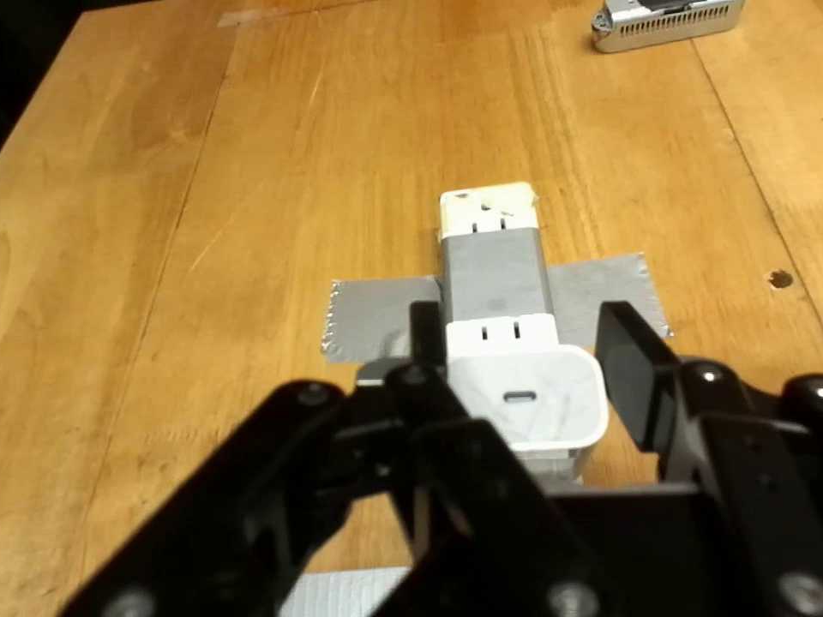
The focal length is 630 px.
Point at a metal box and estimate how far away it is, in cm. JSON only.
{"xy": [669, 26], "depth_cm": 38.5}
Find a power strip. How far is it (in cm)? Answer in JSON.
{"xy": [501, 334], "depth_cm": 25.2}
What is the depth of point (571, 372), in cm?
16.8
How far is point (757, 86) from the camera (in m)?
0.36
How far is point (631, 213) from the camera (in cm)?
31.7
